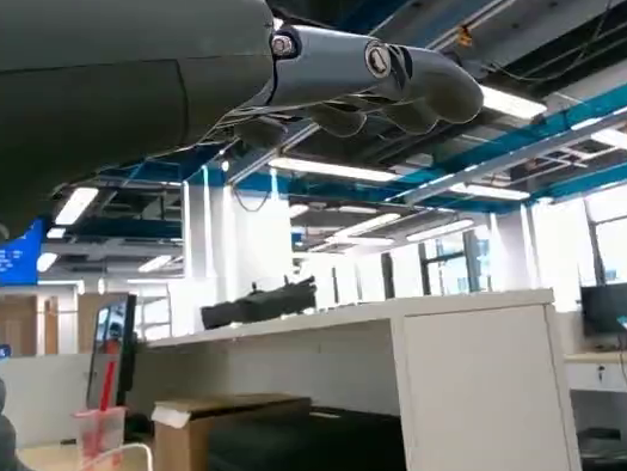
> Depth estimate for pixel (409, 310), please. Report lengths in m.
0.41 m
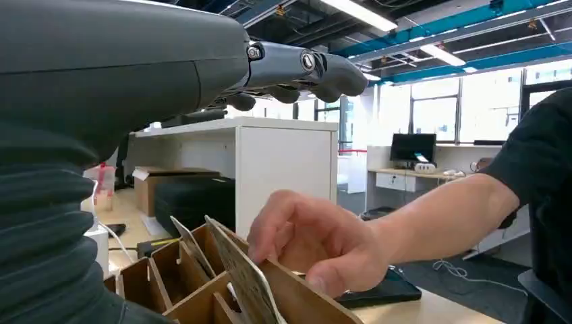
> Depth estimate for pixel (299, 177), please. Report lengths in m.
0.48 m
